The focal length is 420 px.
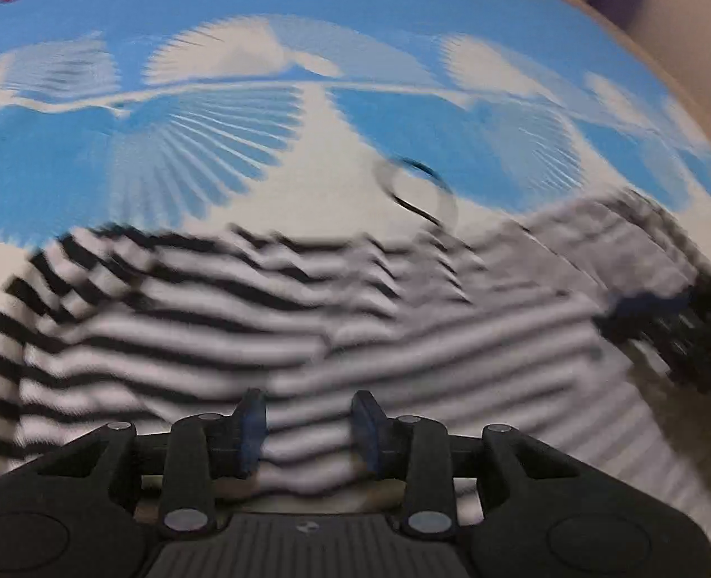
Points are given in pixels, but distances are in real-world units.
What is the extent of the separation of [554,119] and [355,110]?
0.25 m

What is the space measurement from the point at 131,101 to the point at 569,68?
0.63m

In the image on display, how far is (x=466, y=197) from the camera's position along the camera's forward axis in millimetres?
290

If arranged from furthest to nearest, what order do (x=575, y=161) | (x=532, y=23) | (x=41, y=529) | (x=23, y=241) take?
(x=532, y=23)
(x=575, y=161)
(x=23, y=241)
(x=41, y=529)

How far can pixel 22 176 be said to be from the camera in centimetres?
20.5

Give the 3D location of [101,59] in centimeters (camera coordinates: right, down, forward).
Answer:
(-22.9, -21.8, 29.0)

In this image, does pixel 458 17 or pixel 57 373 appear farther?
pixel 458 17

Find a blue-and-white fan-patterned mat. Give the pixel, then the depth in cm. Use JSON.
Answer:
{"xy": [210, 149], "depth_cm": 25.5}

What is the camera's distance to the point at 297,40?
0.37 meters

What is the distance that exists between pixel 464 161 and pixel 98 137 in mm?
278

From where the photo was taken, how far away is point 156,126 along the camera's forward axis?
25.6 cm

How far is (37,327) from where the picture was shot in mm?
148

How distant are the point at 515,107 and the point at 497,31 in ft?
0.84

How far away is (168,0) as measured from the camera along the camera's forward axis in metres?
0.38

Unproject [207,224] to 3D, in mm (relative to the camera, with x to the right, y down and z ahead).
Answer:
(-83, -37, 222)

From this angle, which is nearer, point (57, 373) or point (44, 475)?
point (44, 475)

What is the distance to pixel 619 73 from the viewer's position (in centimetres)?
64.5

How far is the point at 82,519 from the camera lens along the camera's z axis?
0.160 ft
